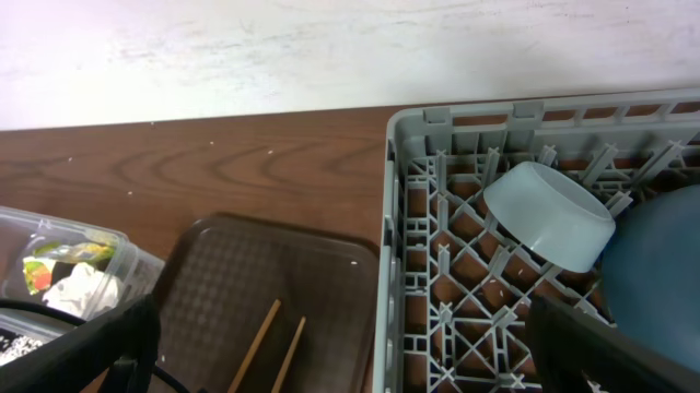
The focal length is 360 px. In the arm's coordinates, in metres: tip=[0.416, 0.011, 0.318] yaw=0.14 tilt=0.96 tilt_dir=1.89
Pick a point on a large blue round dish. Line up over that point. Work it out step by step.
Large blue round dish: pixel (652, 250)
Spot straight below the gripper: (421, 375)
Offset right in the picture ≈ 0.202 m
Offset up in the picture ≈ 0.090 m
Picture right, in the arm's axes = (cos(yaw), sin(yaw)) = (cos(0.14), sin(0.14)) = (0.990, 0.140)
Picture up, in the arm's axes = (-sin(yaw), cos(yaw)) = (-0.140, 0.990)
Move = offset right × picture right + offset up × picture up = 0.202 × (0.990, 0.140) + 0.090 × (-0.140, 0.990) = (0.187, 0.117) m
New position = tip + move = (0.416, 0.011) + (0.187, 0.117) = (0.603, 0.128) m
Distance to move = √(0.187² + 0.117²) = 0.221 m
Lined up to begin with (within 0.02 m)? 0.221 ≥ 0.02, so no
